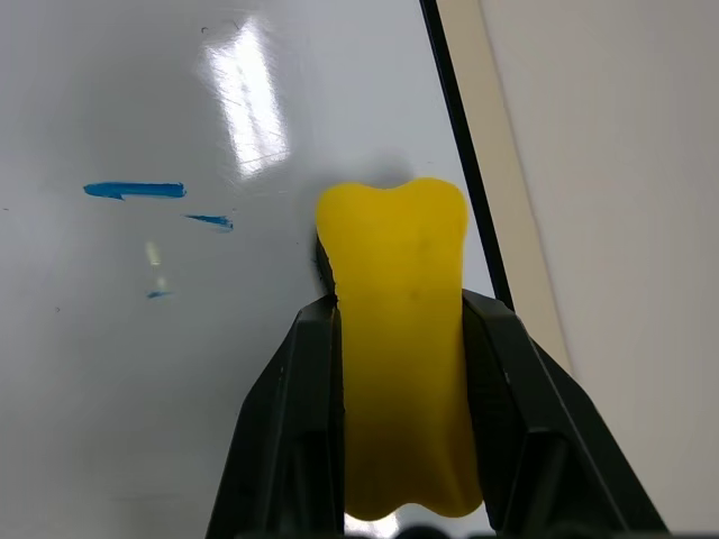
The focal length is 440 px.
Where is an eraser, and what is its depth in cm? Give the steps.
Location: (399, 337)
Edge pixels: (390, 189), (414, 502)
Apparent size = sqrt((414 - 390)^2 + (502 - 189)^2) = 314 px
Real size: about 6.1 cm
Distance from the camera = focal length * real size / apparent size = 440 * 6.1 / 314 = 8.5 cm
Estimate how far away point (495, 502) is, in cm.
7.1
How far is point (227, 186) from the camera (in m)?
0.096
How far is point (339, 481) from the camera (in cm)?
6.8
